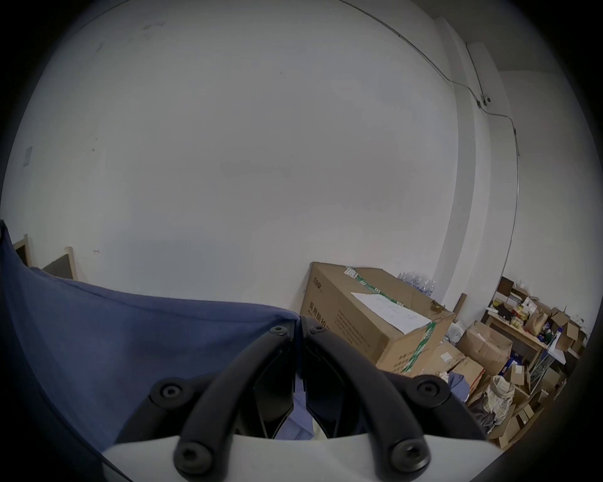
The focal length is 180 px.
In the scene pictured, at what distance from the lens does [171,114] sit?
0.558 meters

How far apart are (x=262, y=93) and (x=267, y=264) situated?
34.57 inches

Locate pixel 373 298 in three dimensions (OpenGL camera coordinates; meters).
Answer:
(0.293, -0.233, -0.665)

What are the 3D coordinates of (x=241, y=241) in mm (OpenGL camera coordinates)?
(-295, 2, -838)

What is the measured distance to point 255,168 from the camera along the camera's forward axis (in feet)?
2.506

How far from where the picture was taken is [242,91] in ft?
2.081

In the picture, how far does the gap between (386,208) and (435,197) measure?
0.569 metres

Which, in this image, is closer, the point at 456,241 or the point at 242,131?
the point at 242,131

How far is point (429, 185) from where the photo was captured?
108.5cm

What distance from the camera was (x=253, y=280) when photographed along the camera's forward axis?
90.9 cm

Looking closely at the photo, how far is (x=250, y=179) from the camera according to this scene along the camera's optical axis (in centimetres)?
77.2

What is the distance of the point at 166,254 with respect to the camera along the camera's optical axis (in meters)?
0.732

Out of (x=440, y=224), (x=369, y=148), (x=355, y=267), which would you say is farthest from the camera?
(x=440, y=224)

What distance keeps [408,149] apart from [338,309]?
3.576ft

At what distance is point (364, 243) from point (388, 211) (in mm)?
266

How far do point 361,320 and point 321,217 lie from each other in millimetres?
551

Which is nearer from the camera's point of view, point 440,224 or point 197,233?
point 197,233

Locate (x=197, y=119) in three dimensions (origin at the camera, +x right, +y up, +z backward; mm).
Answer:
(-486, 571, -613)

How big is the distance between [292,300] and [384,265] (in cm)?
66.8

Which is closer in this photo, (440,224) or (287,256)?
(287,256)

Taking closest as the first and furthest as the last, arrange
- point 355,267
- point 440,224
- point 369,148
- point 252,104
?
point 252,104, point 369,148, point 355,267, point 440,224

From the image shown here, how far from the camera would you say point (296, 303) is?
1.028 metres

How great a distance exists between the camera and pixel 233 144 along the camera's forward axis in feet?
2.304
